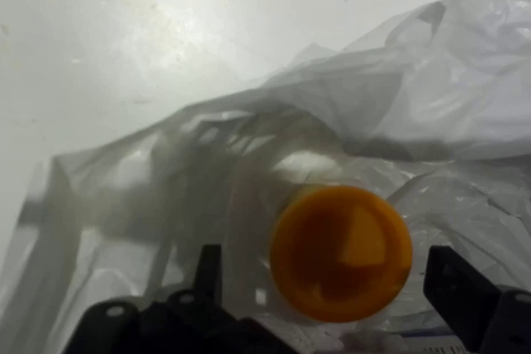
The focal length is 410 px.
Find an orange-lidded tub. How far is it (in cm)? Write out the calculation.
Location: (340, 255)
Opposite edges: (268, 254), (411, 254)
Apparent size = 411 - 268 = 143 px
True size ≈ 5.0 cm
Depth = focal length · true size / apparent size = 410 · 5.0 / 143 = 14.3 cm
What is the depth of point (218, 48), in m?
0.19
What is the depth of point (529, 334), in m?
0.09
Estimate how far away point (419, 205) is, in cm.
19.6
